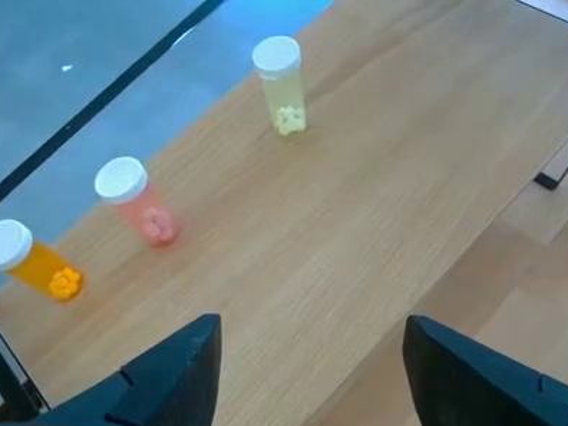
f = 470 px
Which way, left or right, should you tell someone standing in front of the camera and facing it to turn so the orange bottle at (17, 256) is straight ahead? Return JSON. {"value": "right"}
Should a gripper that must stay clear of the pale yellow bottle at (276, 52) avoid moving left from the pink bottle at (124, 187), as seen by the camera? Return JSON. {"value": "no"}
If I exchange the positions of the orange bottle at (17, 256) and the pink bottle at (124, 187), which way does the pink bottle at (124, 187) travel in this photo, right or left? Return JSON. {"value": "left"}
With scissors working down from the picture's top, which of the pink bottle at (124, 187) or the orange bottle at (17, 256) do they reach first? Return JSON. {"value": "the pink bottle"}
